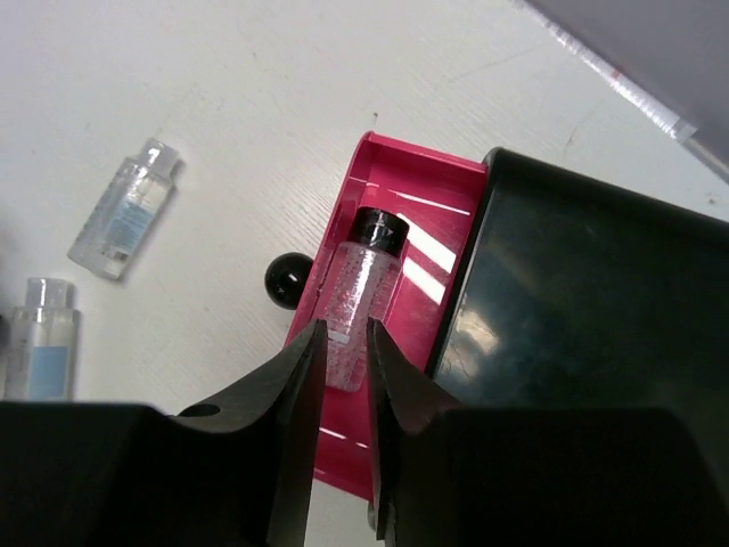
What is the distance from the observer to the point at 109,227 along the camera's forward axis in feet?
1.15

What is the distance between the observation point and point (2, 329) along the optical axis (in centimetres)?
37.8

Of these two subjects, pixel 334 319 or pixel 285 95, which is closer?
pixel 334 319

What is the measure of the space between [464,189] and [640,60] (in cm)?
28.0

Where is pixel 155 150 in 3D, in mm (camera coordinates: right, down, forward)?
(-172, -106, 363)

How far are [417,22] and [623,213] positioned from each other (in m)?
0.30

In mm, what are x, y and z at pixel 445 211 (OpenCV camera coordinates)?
(45, -38, 249)

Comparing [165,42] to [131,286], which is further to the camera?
[165,42]

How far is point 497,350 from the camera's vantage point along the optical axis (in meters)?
0.19

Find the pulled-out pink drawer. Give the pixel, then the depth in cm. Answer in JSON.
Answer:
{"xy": [439, 206], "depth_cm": 24.9}

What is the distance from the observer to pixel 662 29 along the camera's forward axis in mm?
353

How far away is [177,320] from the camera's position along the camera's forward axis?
0.38m

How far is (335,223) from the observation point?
218 millimetres

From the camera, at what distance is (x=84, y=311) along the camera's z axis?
37.9cm

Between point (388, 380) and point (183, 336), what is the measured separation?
1.064 feet

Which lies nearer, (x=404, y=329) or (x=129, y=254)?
(x=404, y=329)

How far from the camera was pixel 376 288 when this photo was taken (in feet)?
0.72

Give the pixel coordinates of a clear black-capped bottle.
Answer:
(368,279)

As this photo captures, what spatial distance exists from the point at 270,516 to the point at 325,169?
350 mm
